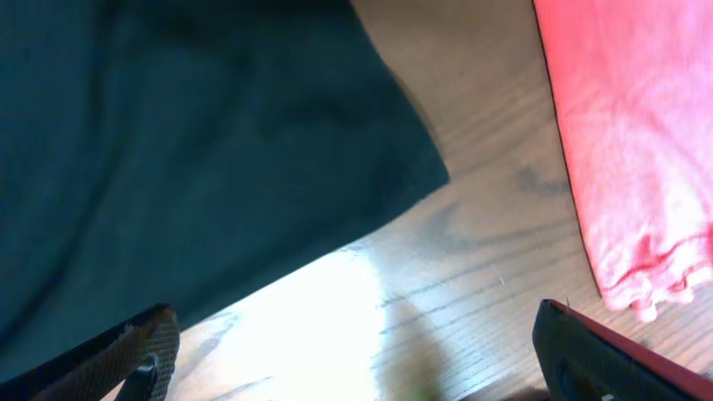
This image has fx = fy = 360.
Say the depth of the spot at <402, 155>.
Options: 0.235 m | 0.417 m
Answer: 0.235 m
I'm checking: the spot at <295, 157> further than 0.17 m from the camera?
Options: No | Yes
Answer: Yes
camera to the spot at <168, 150> distance pls
Options: 0.550 m | 0.344 m | 0.215 m
Answer: 0.215 m
Determine whether the spot at <256, 314> or the spot at <481, 22> is closer to the camera.
Options: the spot at <256, 314> | the spot at <481, 22>
Answer: the spot at <481, 22>
camera to the spot at <17, 192> distance pls
Options: 0.380 m | 0.210 m | 0.116 m | 0.687 m
Answer: 0.210 m
distance camera the spot at <381, 145>
Options: 0.231 m | 0.489 m | 0.109 m | 1.036 m
Answer: 0.231 m
What is the direct line distance between the spot at <381, 145> and the spot at <402, 155>? I need it in m.
Answer: 0.016 m
